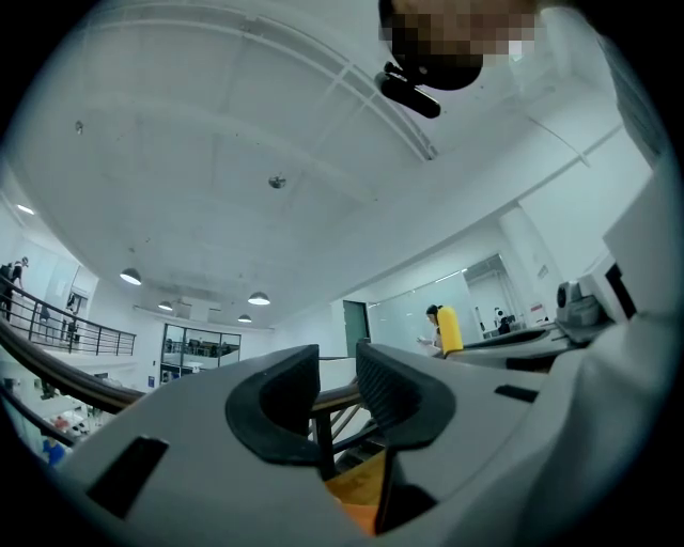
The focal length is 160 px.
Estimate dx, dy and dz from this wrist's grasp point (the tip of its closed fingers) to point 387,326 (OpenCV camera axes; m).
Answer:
(1.233, 1.450, 3.964)

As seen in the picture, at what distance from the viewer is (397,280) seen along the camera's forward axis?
4.071 m

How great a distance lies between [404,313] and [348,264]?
212.9cm

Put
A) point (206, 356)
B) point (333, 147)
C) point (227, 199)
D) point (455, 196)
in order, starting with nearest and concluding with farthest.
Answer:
point (455, 196)
point (333, 147)
point (227, 199)
point (206, 356)

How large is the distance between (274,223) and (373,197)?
1.895 m

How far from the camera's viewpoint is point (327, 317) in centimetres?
370.7

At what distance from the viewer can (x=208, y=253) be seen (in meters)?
3.156

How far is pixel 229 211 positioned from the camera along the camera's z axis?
2.438 meters

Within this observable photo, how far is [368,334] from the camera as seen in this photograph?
4153mm

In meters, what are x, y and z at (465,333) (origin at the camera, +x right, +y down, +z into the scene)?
(2.448, 1.253, 2.575)

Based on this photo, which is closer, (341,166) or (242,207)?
(341,166)

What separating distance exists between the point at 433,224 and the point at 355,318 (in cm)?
306.8

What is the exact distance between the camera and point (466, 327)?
2.597 m

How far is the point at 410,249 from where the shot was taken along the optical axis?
1.953 meters

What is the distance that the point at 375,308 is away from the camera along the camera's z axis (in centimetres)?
452.8

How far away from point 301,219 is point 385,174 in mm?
1663

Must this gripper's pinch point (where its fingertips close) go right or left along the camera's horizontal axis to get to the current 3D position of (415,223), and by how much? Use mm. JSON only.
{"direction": "right", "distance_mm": 962}

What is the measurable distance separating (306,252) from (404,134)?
304.3 centimetres

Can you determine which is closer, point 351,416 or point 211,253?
point 351,416

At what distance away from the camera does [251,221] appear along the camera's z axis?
8.968 ft

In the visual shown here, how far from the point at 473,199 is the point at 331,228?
2.456 m

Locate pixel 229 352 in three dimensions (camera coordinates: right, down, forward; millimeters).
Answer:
(-4301, 3152, 5052)

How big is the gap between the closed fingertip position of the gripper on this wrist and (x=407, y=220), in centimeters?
226.4

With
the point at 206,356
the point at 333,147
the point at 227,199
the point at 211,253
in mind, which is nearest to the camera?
the point at 333,147

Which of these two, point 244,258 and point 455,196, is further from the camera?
point 244,258

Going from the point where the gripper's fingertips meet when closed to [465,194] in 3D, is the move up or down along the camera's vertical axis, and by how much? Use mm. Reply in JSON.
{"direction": "up", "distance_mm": 920}

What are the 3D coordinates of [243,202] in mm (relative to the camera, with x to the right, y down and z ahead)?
(-1651, -1150, 2346)
